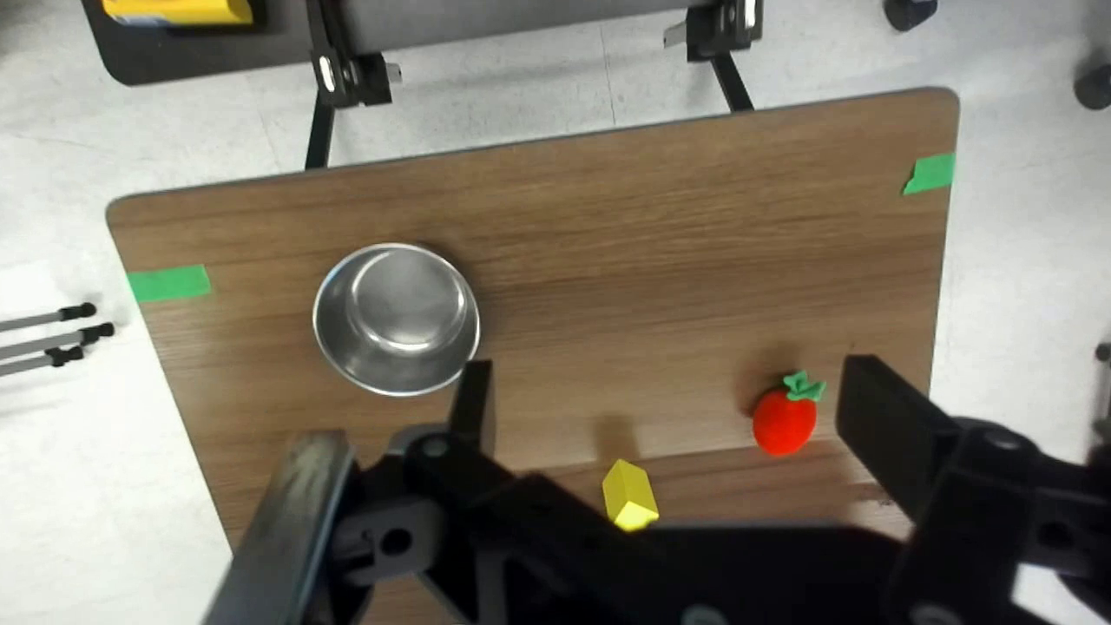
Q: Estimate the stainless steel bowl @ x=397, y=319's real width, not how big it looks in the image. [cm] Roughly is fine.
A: Something like 12 cm.
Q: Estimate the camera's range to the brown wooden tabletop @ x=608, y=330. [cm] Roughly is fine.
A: Around 52 cm.
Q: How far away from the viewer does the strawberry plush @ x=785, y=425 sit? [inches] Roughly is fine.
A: The depth is 21 in.
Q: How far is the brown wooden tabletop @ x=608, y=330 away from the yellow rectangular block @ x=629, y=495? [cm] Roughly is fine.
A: Straight line: 14 cm.
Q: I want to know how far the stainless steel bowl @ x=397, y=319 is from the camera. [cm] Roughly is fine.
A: The camera is 51 cm from the stainless steel bowl @ x=397, y=319.
